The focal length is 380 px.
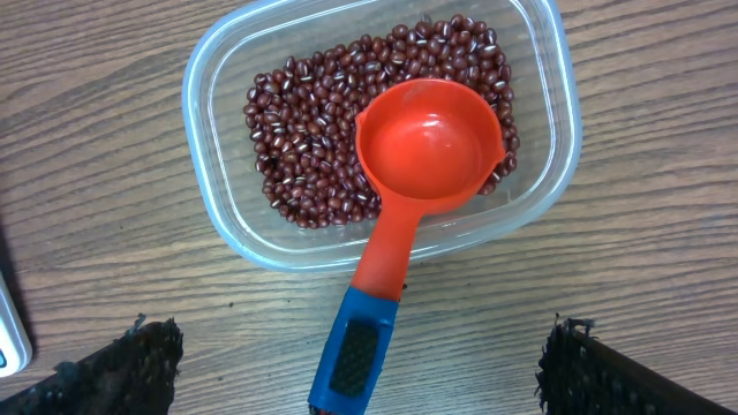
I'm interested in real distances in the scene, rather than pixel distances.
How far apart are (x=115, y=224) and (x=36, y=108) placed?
0.091 m

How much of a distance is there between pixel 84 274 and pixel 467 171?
0.254 meters

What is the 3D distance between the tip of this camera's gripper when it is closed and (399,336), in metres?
0.147

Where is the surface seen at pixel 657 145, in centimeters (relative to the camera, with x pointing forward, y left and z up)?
(21.2, -16.7, 3.4)

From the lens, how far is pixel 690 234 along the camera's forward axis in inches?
8.43

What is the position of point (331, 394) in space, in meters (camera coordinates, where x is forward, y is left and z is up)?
(0.138, 0.013, -0.070)

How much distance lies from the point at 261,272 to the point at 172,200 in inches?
2.90

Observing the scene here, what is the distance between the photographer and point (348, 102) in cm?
19.1

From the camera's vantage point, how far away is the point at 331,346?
0.470ft

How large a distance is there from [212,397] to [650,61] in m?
0.337

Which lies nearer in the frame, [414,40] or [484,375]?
[414,40]

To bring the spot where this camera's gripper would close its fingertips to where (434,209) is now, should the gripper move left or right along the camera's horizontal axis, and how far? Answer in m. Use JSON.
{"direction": "right", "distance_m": 0.028}

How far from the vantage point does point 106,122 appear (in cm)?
23.8

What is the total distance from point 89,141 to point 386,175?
201mm

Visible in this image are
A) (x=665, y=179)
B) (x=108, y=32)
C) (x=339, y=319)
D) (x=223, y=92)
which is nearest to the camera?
(x=339, y=319)

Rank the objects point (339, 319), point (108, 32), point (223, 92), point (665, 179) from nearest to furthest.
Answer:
1. point (339, 319)
2. point (223, 92)
3. point (665, 179)
4. point (108, 32)

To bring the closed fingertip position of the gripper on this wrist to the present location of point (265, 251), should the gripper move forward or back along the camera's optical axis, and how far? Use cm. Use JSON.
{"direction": "forward", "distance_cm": 6.8}

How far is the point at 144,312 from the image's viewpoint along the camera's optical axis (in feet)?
0.806

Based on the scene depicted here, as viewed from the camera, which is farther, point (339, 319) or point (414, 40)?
point (414, 40)

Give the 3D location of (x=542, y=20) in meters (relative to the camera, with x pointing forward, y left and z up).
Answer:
(0.145, -0.069, 0.072)

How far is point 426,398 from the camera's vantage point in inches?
9.23

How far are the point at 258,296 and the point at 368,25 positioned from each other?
0.171m

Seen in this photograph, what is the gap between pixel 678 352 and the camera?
0.220m

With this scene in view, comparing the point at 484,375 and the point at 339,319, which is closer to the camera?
the point at 339,319

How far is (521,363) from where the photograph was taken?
0.228 metres

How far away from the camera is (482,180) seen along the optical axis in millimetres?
159

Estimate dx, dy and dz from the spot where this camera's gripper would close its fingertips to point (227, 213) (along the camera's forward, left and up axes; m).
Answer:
(0.067, 0.060, 0.031)
